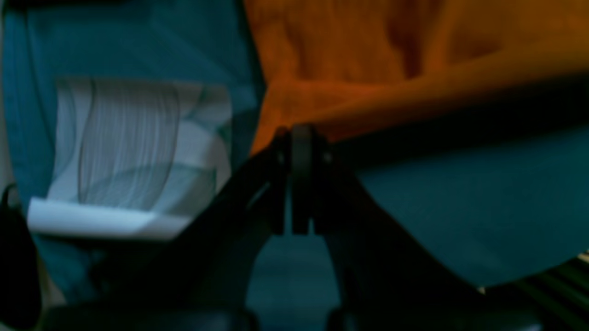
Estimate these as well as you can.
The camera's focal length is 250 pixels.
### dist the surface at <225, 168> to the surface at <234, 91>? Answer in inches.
about 2.1 inches

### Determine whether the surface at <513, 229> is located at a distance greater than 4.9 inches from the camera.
yes

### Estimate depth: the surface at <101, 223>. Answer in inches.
about 6.0 inches

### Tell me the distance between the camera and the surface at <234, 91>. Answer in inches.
about 6.5 inches

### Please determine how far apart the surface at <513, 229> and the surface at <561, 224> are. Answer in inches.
about 1.3 inches

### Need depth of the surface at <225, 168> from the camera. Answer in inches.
about 6.7 inches

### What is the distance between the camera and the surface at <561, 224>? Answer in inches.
about 6.5 inches

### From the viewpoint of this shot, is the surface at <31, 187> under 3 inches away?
no

